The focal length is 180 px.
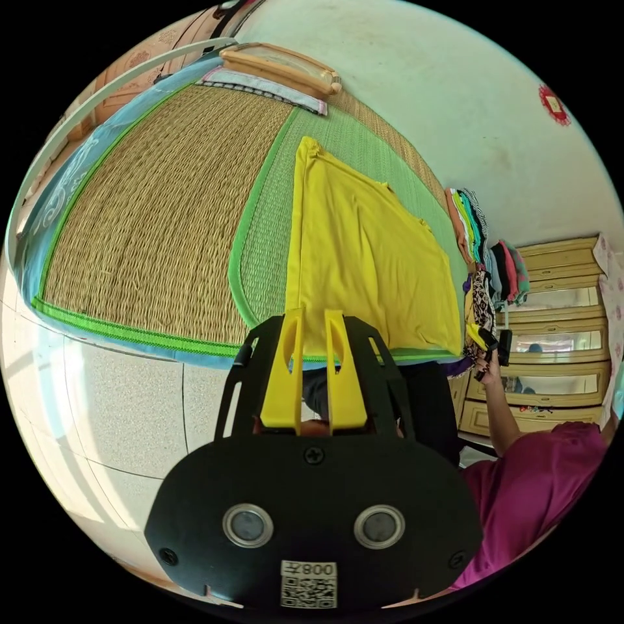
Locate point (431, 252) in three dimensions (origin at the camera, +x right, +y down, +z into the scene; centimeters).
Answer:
(44.4, -24.5, 58.1)

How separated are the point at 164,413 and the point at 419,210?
1467mm

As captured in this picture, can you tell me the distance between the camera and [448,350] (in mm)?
645

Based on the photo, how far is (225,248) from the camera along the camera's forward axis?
0.790ft

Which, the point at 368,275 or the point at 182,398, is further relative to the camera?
the point at 182,398

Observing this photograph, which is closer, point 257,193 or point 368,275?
point 257,193

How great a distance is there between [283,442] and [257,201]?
1.097ft

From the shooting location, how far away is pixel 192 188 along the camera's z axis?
207 millimetres

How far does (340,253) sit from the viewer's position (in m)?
0.330

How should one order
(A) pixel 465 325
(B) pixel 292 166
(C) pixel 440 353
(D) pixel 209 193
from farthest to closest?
(A) pixel 465 325
(C) pixel 440 353
(B) pixel 292 166
(D) pixel 209 193

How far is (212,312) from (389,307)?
1.163 feet

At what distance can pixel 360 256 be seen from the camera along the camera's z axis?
359 mm

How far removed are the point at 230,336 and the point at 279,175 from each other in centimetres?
31.4

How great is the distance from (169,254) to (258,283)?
0.451ft

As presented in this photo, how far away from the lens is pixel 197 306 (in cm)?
21.6

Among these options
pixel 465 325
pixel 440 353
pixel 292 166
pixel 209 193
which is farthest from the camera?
pixel 465 325

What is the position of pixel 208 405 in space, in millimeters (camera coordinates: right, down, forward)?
(-531, 441, 765)

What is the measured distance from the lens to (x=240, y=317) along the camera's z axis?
0.810 feet

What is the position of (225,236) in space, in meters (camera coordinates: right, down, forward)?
(-0.134, -0.122, 0.241)

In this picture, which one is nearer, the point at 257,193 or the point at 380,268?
the point at 257,193

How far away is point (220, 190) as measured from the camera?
235mm

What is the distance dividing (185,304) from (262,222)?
0.575 feet

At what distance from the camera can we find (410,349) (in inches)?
17.61
